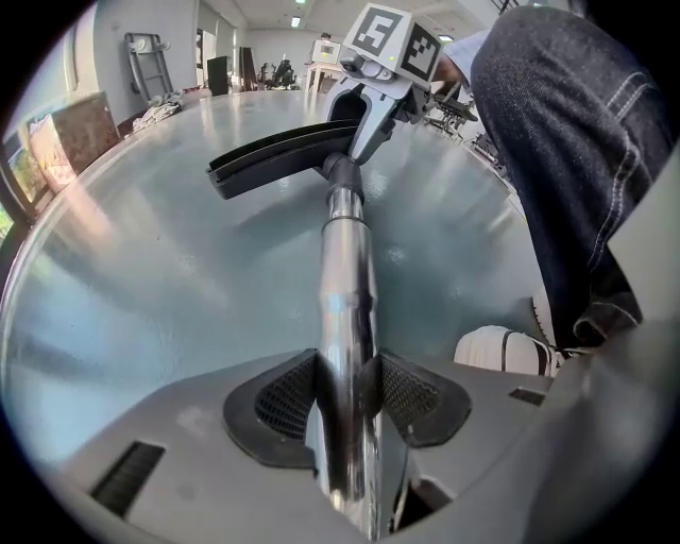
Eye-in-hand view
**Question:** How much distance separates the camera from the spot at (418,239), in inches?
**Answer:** About 8.1 in.

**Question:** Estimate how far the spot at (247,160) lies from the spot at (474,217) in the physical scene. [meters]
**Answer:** About 0.425 m.

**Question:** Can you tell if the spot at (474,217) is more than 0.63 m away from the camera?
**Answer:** No.

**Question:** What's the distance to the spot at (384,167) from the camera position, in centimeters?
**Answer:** About 30.6 cm.

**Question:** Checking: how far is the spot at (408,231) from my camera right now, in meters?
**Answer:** About 0.212 m.

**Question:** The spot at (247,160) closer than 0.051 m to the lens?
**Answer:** No.

